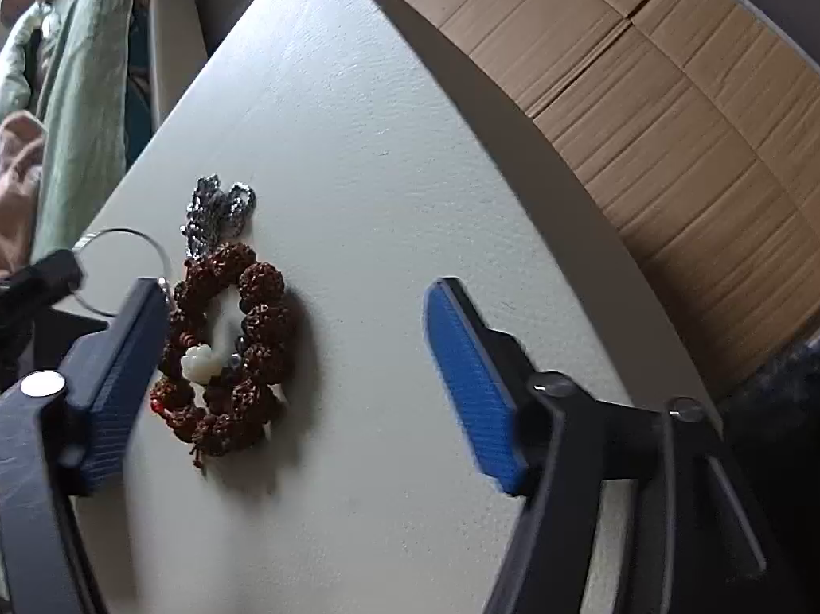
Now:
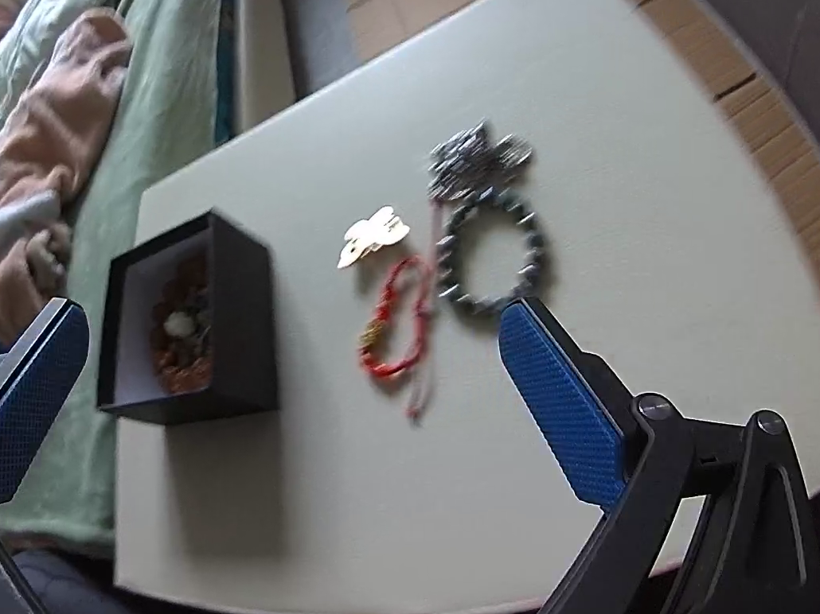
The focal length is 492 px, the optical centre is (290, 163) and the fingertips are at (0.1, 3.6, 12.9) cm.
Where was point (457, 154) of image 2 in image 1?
[197, 211]
